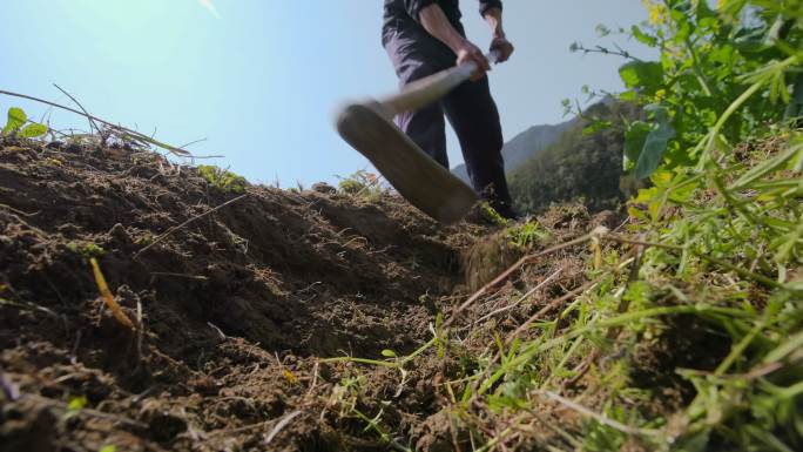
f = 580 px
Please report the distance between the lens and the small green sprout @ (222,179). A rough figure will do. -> 137 centimetres
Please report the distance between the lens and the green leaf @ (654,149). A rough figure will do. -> 106 centimetres
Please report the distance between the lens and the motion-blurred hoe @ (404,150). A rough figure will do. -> 131 centimetres
